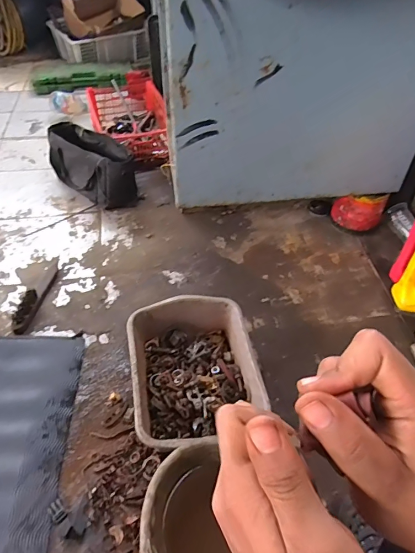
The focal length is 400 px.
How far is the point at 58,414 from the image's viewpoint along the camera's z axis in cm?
88.3

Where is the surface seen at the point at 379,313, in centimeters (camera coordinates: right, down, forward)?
(47.2, 10.1, 111.0)

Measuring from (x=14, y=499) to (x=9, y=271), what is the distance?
2.037 feet

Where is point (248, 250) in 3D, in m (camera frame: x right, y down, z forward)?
(0.126, -0.080, 1.258)

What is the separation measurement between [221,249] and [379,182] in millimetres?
487

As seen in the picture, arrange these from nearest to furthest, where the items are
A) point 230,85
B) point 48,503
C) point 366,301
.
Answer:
point 48,503
point 230,85
point 366,301

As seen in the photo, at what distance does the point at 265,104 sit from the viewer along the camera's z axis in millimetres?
935

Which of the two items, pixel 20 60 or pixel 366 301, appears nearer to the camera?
pixel 366 301

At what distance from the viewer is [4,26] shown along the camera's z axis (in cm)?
195.2

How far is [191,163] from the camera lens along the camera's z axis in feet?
3.25

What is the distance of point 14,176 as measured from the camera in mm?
1458

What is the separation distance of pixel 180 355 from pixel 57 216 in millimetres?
699

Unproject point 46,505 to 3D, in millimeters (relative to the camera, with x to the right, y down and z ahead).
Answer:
(-306, 433, 765)

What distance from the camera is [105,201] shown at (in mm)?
1334

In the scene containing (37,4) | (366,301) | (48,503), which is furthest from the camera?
(37,4)

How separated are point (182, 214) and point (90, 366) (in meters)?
0.59

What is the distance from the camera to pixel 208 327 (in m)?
1.03

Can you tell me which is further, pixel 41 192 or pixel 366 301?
pixel 41 192

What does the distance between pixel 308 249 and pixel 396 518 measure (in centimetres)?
110.6

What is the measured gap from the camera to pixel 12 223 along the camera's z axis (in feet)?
4.29

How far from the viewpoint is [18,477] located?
80.2cm

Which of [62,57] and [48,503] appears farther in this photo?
[62,57]

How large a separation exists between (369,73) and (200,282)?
665mm
